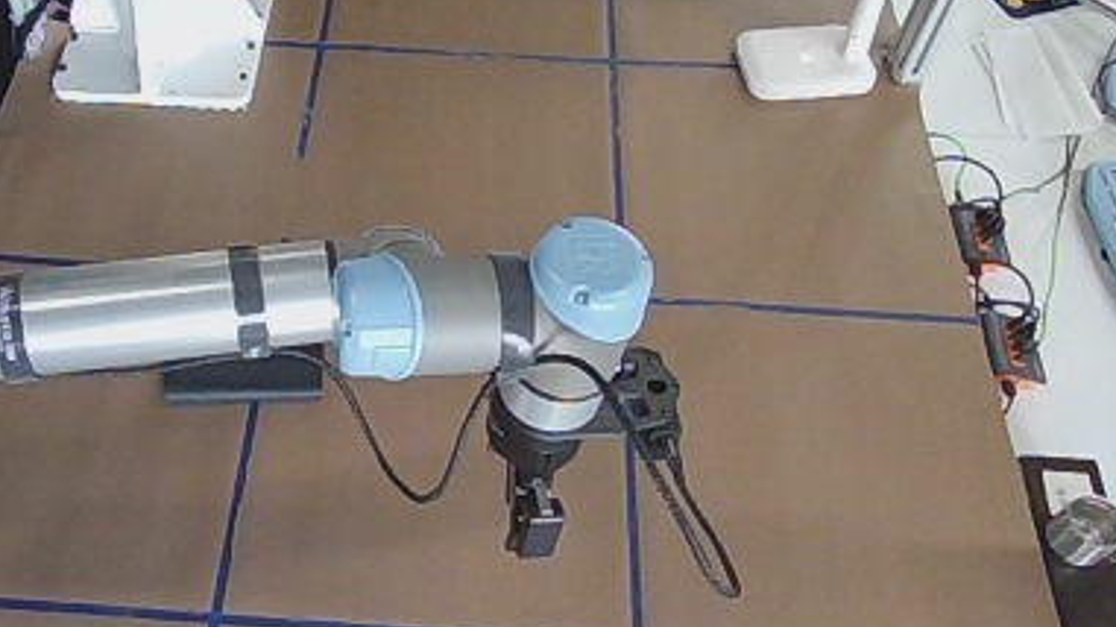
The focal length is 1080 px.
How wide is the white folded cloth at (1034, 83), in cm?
15.9
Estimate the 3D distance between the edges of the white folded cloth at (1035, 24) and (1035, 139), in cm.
21.7
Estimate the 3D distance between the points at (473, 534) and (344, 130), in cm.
57.6
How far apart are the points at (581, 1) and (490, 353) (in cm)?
101.6
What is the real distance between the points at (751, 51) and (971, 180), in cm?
34.6
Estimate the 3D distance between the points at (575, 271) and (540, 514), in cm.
22.8
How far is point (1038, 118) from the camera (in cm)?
154.5
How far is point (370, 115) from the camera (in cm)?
140.4
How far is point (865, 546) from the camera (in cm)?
106.6
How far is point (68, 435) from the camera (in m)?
1.137
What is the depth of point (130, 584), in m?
1.042
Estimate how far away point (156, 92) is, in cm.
140.8
